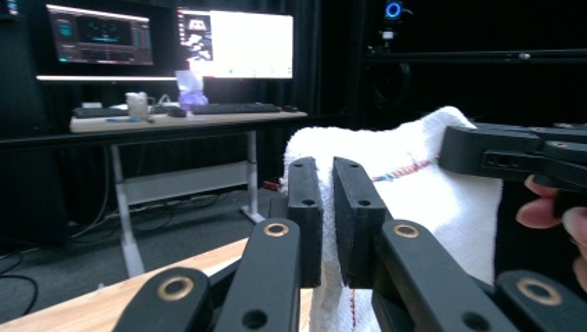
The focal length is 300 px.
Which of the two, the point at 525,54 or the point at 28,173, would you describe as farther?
the point at 28,173

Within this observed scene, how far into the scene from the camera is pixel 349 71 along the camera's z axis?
4.860 ft

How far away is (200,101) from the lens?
5.067 ft

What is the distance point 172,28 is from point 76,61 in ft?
1.508

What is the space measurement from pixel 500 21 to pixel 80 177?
2179mm

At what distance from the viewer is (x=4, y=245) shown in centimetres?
157.1

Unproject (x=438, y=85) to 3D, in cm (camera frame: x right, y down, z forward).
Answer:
(62.3, -35.1, 129.2)

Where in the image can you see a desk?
[173, 121]

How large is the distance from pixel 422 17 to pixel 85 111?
5.019 feet

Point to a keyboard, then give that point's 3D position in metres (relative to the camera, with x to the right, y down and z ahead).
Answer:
(238, 108), at (-0.275, -0.288, 1.500)

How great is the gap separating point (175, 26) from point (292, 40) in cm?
63.5

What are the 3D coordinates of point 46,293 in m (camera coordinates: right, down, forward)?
(-1.072, 0.553, 1.291)

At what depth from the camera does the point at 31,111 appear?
3.941 feet

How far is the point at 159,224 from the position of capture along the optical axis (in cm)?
187.9

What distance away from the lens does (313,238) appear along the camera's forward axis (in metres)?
0.081

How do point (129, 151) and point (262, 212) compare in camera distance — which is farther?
point (262, 212)

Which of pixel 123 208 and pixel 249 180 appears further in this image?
pixel 249 180

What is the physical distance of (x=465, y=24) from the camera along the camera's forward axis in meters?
1.185

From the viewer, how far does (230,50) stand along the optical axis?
1.613m
